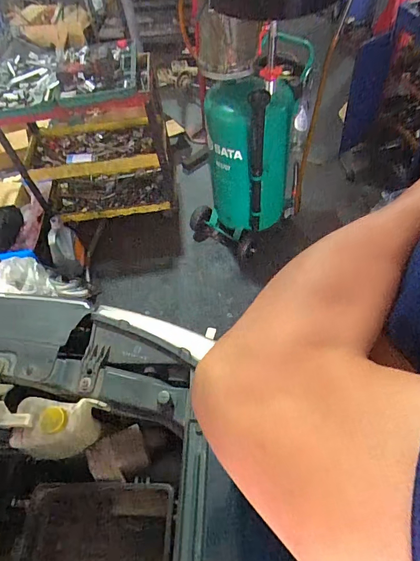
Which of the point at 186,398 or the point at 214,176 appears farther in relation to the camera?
the point at 214,176

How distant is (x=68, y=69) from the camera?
5.484 ft

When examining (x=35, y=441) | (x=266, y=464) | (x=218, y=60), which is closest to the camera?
(x=266, y=464)

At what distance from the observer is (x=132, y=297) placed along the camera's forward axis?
6.175 ft

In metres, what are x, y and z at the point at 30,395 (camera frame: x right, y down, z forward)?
(-0.292, 0.187, 0.618)

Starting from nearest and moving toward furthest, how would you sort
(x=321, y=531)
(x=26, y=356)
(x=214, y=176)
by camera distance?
(x=321, y=531) < (x=26, y=356) < (x=214, y=176)

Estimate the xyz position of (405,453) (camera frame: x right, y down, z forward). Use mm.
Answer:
(73, 64, 142)

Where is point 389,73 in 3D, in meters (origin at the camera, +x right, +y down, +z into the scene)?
(1.002, -1.157, 2.126)

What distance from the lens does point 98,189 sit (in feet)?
7.814

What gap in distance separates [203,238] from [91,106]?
2.802 ft

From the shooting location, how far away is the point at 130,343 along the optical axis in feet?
2.182

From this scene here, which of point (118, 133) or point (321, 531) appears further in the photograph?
point (118, 133)

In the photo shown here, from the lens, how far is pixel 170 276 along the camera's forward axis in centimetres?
192.8

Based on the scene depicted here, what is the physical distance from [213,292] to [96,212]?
905 mm

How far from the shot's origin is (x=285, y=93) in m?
1.491

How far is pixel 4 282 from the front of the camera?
1694 millimetres

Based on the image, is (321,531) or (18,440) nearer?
(321,531)

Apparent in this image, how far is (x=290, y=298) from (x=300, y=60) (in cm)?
175.2

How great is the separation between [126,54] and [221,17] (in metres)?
0.757

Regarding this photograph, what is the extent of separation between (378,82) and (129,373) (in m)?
2.227

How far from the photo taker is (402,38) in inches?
81.65

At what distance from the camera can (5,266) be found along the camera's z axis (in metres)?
1.760

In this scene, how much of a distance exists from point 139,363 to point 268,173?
137.2 centimetres
